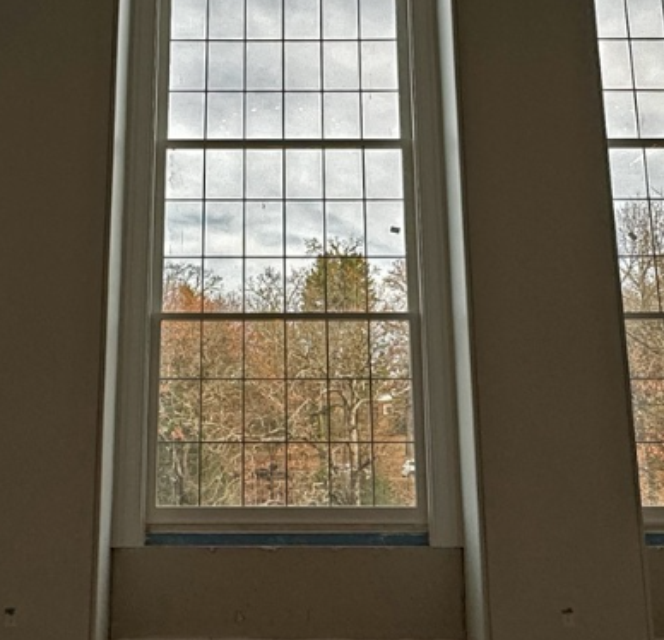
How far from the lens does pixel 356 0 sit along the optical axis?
21.6 ft

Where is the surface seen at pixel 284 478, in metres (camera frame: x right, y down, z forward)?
(-0.30, 0.98, 6.01)

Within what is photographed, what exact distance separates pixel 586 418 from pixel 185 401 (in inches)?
96.0

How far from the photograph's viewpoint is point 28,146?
5.51 metres

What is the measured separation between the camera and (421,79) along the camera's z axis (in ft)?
20.8

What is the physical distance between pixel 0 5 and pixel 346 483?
3.71 meters

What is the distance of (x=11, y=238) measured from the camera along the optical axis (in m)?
5.42

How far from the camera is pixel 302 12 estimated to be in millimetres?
6563

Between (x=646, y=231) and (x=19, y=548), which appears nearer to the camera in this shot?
(x=19, y=548)

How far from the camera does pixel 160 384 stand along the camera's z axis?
604 centimetres

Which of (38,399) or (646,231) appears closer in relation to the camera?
(38,399)

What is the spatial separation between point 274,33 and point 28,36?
1.77 metres

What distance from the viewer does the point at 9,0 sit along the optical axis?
18.5ft

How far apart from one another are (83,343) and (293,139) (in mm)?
2077

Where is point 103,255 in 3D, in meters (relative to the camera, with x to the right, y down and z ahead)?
(-1.35, -0.38, 5.44)

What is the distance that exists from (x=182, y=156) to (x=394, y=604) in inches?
125

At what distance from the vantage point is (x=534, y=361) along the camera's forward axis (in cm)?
547

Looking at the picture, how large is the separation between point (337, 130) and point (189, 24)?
1.34 meters

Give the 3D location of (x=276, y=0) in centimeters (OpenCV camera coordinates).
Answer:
(-40, -232, 657)

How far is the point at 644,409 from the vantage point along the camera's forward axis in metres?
6.16
